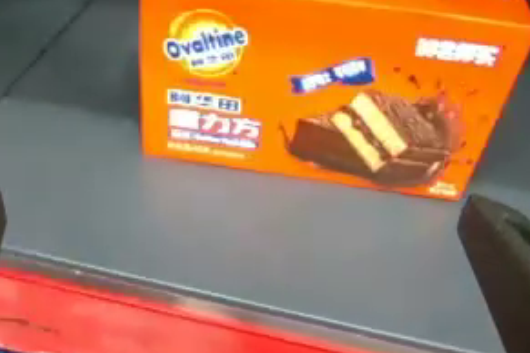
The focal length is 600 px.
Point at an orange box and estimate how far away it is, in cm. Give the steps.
Pixel: (328, 75)
Edges: (141, 56), (506, 97)
Span in the image = √((506 - 141)² + (97 - 56)²) = 367 px
True span ≈ 18.6 cm
Distance = focal length × true span / span in the image = 600 × 18.6 / 367 = 30.4 cm
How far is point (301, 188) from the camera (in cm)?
33.6
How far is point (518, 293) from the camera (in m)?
0.102
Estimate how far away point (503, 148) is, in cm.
37.5
